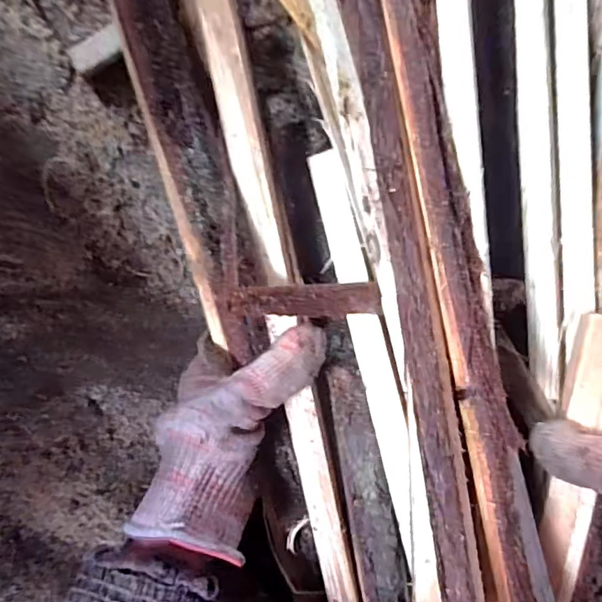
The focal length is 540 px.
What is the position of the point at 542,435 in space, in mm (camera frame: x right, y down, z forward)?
(124, 69, 255)

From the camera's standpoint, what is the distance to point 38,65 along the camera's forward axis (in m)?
0.408

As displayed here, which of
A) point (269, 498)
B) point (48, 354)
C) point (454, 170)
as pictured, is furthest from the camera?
point (48, 354)

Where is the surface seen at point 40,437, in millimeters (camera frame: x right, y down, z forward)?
(-173, 96, 378)

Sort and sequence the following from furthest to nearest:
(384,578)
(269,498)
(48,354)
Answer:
(48,354) > (269,498) > (384,578)

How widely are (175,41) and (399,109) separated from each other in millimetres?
144

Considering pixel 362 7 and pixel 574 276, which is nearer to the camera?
pixel 362 7

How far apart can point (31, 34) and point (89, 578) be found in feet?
1.134

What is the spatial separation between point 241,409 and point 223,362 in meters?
0.046

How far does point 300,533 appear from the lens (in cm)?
30.8

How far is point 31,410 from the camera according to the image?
0.385 m

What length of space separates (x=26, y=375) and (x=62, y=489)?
0.267 ft

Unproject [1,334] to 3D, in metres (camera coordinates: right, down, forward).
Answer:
(-0.196, 0.028, 0.389)

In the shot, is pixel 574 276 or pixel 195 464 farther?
pixel 574 276

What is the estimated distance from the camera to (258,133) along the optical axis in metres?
0.296

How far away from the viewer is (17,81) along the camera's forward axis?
1.345 feet

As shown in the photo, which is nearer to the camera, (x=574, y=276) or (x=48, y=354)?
(x=574, y=276)

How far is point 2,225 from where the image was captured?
0.394 m

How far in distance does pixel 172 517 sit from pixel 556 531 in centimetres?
20.0

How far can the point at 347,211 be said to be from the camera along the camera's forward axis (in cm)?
31.4

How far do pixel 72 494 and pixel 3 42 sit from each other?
0.300m

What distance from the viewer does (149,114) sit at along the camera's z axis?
0.328 m

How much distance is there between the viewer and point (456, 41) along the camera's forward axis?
267mm
